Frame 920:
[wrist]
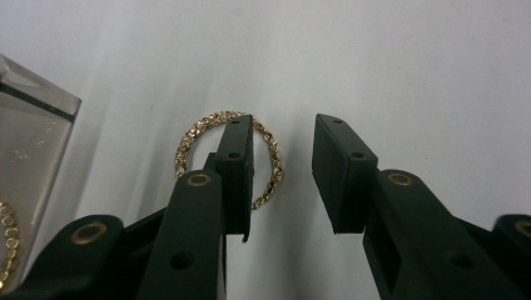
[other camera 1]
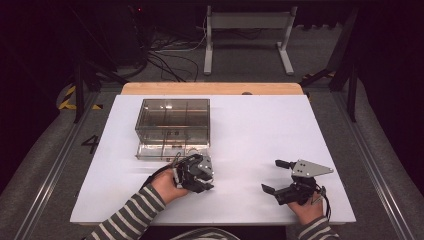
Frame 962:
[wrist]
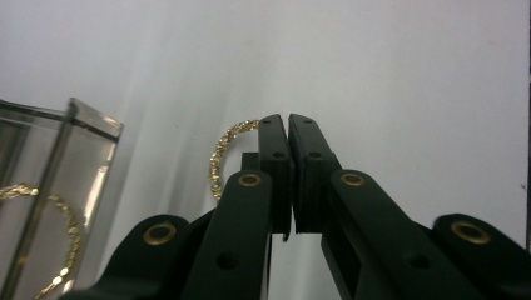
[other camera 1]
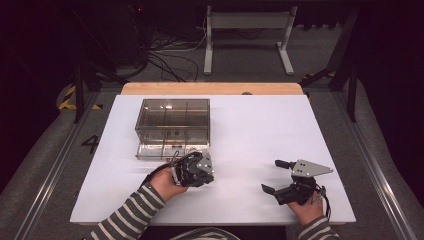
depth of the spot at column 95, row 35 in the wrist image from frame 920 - 13 centimeters.
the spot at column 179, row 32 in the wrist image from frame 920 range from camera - 13 centimeters.
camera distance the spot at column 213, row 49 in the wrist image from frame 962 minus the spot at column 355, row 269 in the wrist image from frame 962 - 8 centimeters.
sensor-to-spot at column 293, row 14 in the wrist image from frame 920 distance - 13 centimeters.
